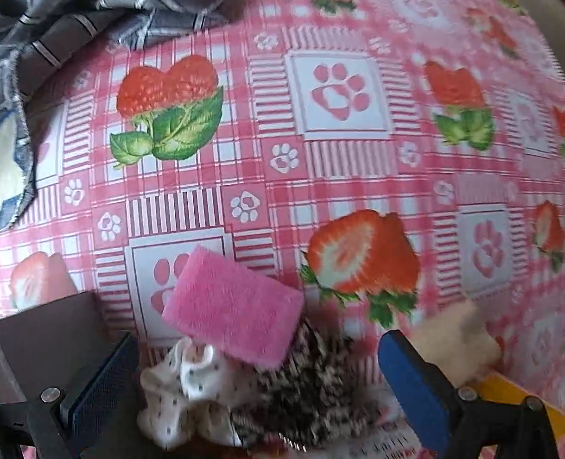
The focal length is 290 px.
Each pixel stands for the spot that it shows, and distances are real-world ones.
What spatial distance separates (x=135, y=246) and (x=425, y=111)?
23.4 cm

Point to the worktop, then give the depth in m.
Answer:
[358, 168], 0.184 m

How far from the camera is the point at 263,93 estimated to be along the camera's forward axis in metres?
0.178

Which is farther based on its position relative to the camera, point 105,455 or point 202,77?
point 202,77

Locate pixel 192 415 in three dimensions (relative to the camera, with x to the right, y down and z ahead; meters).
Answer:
(-0.050, 0.106, 0.132)

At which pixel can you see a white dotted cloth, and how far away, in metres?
(182, 392), 0.132 metres

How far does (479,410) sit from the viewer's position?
5.4cm

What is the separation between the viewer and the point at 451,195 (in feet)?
0.630

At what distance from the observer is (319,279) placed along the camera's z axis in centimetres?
17.8

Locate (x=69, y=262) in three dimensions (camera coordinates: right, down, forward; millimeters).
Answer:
(-150, 21, 160)

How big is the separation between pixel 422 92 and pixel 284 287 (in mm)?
187

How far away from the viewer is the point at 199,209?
0.172 meters

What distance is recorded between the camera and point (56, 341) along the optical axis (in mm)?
106

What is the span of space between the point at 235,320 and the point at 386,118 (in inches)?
6.67

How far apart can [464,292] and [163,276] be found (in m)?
0.225

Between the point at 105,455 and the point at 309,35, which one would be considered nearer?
the point at 105,455

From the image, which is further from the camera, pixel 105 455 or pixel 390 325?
pixel 390 325

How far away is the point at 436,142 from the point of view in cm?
19.2

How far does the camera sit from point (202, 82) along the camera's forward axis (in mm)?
174

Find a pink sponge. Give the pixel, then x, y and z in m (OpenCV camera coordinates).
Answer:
[233, 314], at (-0.025, 0.044, 0.141)
